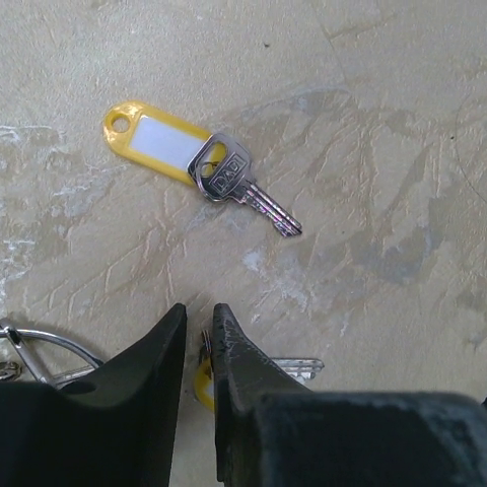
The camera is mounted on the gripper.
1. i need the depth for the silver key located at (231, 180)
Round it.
6 inches.
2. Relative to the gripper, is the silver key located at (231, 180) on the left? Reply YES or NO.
NO.
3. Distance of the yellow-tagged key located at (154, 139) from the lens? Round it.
6 inches.
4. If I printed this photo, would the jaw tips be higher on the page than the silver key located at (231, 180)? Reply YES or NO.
NO.
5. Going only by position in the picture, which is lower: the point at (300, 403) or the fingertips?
The point at (300, 403).
